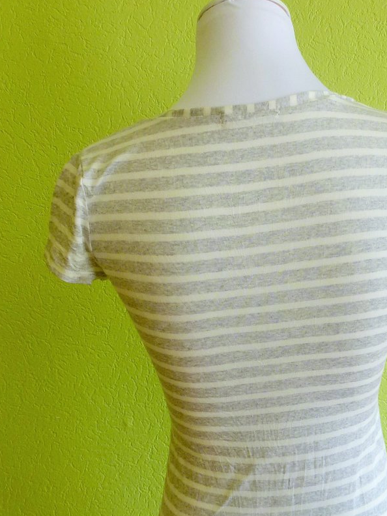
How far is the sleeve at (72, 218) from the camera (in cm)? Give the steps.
Edge pixels: (66, 163), (89, 284)
True size ≈ 13.7 cm
Apparent size = sqrt((89 - 66)^2 + (284 - 163)^2) = 123 px
Focal length ≈ 630 px
Depth = focal length * true size / apparent size = 630 * 13.7 / 123 = 70.2 cm
